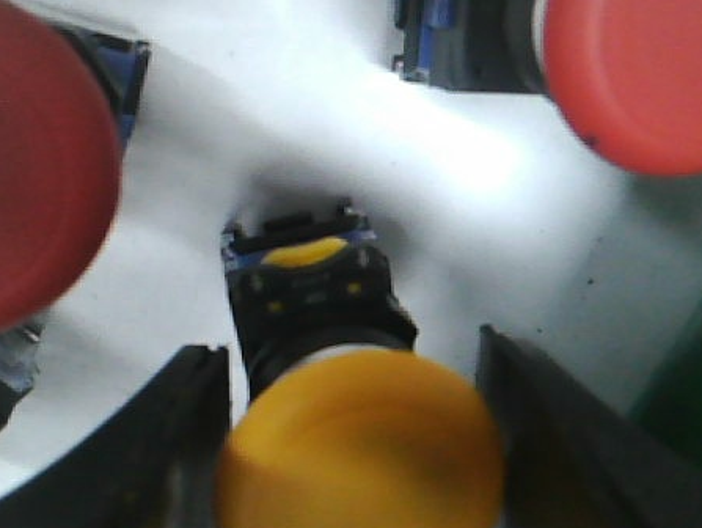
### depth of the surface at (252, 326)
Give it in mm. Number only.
129

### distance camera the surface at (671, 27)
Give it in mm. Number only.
88

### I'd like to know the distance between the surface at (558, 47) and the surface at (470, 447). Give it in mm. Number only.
51

